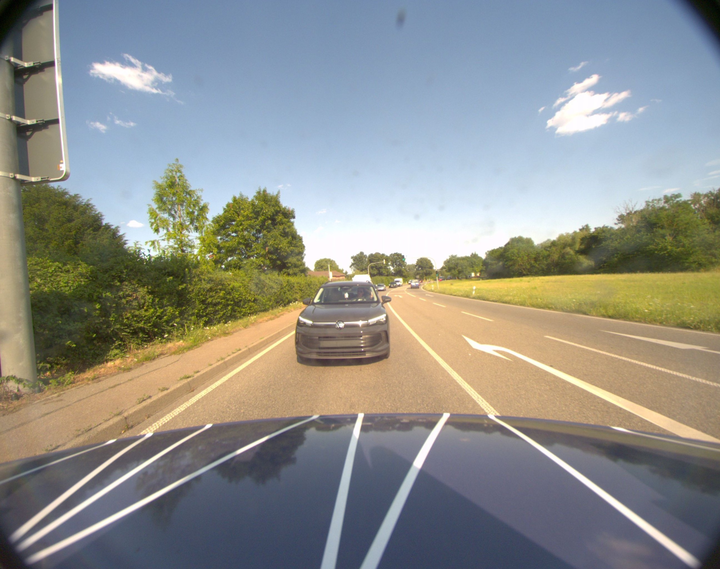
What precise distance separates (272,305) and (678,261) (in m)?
61.9

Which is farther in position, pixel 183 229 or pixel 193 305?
pixel 183 229

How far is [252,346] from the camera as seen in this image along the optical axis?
6.56 meters

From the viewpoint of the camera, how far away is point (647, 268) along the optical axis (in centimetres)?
4820

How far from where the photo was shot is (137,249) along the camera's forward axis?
1267 cm

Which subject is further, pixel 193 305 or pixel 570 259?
pixel 570 259

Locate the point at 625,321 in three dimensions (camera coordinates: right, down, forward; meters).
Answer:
(8.93, 1.16, 8.56)

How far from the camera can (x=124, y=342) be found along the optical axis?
5504mm

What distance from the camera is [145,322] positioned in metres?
5.81

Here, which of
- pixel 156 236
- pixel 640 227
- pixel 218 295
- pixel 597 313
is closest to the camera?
pixel 218 295

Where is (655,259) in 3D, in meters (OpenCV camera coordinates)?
(51.73, -4.98, 44.49)

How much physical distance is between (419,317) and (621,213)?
296ft

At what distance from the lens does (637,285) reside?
18.6m

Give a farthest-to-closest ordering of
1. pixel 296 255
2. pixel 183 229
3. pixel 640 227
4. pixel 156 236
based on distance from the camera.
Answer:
1. pixel 640 227
2. pixel 296 255
3. pixel 183 229
4. pixel 156 236

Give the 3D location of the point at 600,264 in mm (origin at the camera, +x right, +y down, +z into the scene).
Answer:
(62252, -6052, 65813)

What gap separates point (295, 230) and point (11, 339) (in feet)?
68.1

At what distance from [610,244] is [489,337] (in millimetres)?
78892

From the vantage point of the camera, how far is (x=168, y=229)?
13550mm

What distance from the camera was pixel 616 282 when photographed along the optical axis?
20.9 m

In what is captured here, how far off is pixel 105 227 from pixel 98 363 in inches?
488

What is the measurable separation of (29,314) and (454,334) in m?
8.98

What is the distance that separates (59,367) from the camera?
174 inches

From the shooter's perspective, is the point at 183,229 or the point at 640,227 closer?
the point at 183,229
